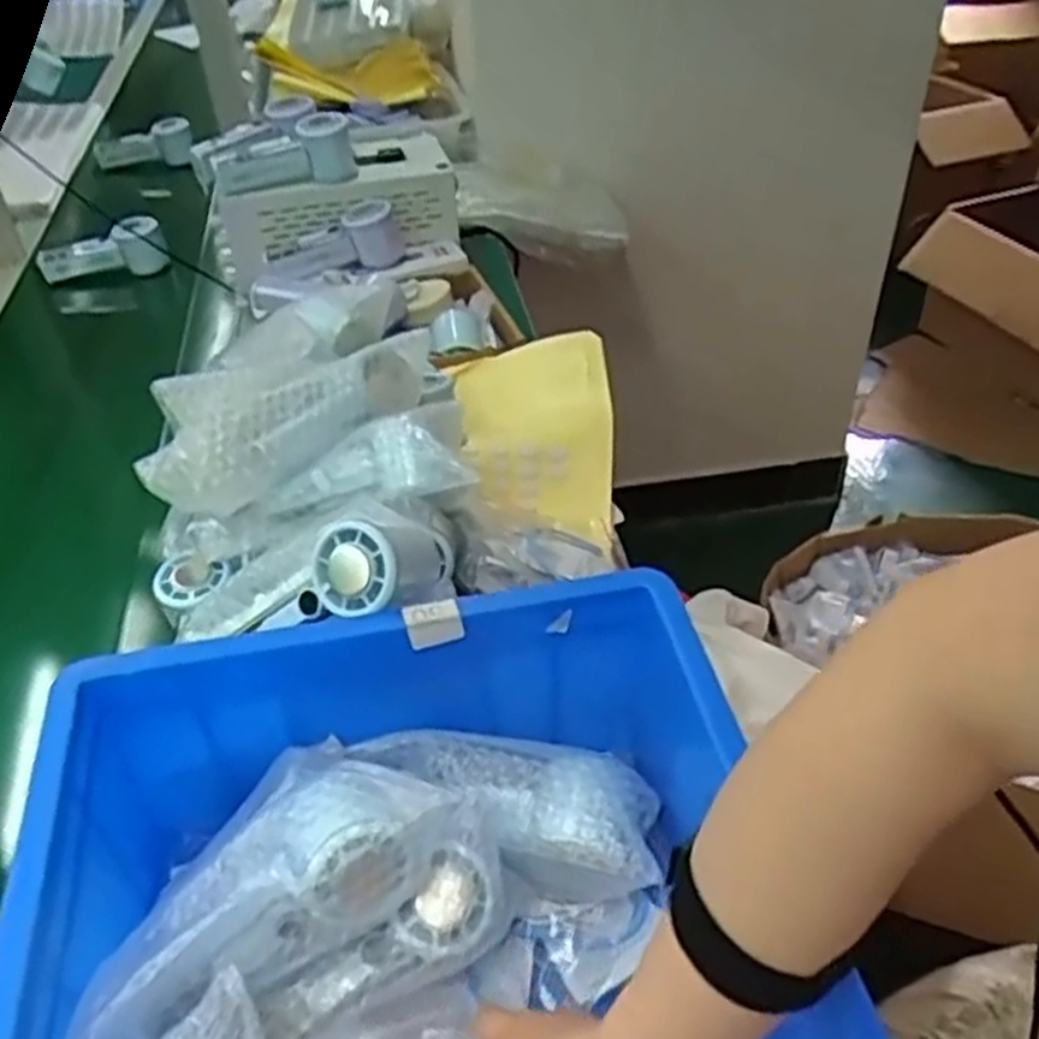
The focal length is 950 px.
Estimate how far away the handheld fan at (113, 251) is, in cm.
123.7
